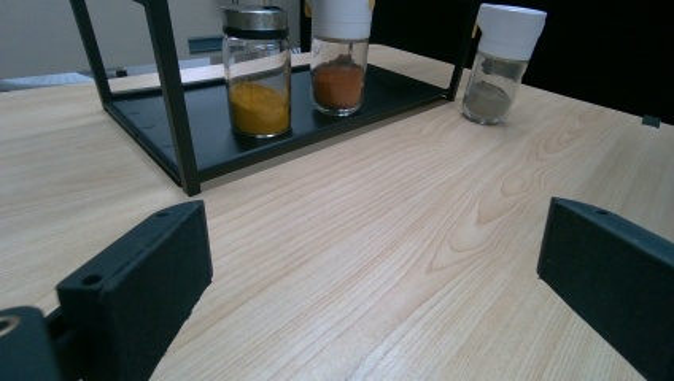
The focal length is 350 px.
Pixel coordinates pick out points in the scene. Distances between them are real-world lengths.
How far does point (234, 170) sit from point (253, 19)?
0.125 meters

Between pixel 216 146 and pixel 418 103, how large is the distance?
27.4 centimetres

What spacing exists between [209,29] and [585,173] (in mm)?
1668

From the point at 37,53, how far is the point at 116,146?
1.372 m

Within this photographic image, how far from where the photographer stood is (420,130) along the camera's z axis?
415 millimetres

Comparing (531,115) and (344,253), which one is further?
(531,115)

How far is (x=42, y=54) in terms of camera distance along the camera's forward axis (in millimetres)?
1265

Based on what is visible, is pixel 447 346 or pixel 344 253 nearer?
pixel 447 346

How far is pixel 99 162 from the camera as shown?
29.4 centimetres

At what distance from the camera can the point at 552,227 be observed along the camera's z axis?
0.289ft

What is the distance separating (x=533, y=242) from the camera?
258 millimetres

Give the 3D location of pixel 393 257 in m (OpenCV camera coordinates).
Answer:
(0.037, 0.045, 0.230)

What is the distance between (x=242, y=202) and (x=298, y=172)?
0.064m

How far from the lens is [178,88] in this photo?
226 mm

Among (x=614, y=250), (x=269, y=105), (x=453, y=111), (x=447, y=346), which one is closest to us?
(x=614, y=250)

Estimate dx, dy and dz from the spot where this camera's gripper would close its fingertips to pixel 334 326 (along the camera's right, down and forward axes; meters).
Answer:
(-0.011, 0.064, 0.070)

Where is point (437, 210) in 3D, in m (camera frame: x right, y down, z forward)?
(0.082, 0.016, 0.282)

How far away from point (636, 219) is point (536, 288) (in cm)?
15.8

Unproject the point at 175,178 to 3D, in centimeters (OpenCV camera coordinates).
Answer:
(-12.9, -1.0, 27.6)

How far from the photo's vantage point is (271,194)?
0.914ft

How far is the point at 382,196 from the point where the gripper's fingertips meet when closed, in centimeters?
18.1

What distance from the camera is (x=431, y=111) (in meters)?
0.477

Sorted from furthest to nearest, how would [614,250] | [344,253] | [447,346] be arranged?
[344,253] > [447,346] > [614,250]

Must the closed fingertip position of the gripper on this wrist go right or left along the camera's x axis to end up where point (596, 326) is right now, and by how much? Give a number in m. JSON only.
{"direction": "right", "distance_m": 0.049}

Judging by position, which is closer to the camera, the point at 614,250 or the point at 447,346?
the point at 614,250

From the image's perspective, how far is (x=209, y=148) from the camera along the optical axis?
0.313m

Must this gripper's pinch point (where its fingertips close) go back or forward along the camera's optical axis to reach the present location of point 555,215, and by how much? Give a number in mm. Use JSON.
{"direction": "back", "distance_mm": 27}
